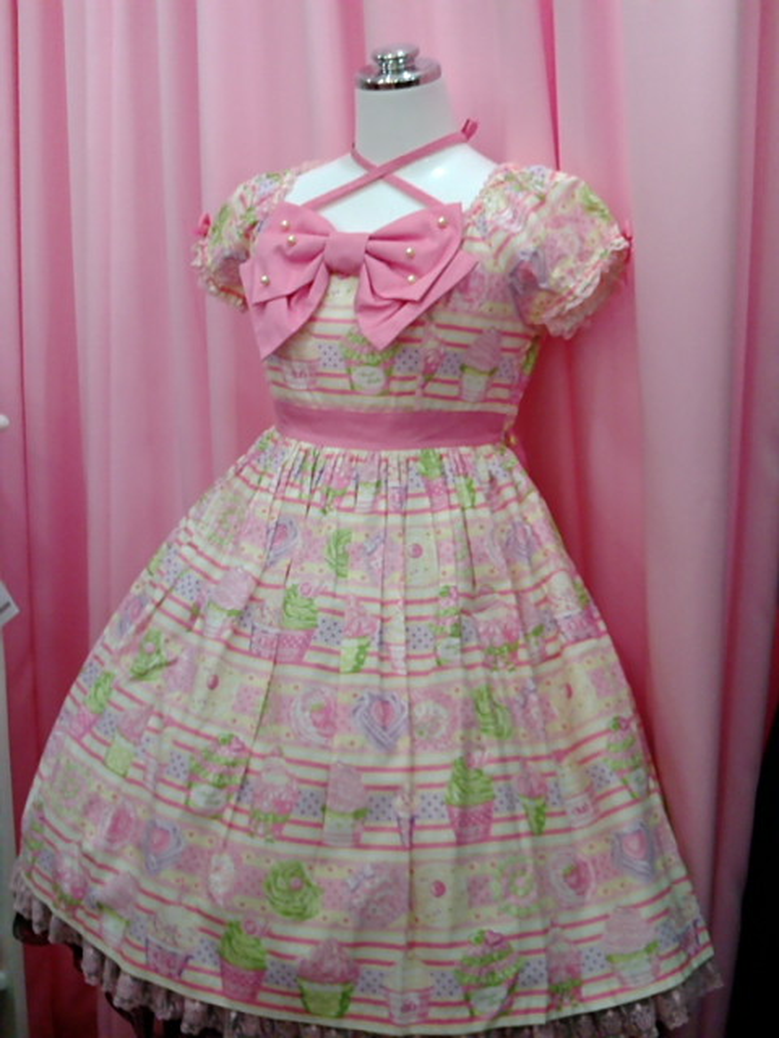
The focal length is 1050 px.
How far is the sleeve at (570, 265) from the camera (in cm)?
111.5
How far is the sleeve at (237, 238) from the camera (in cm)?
129.5
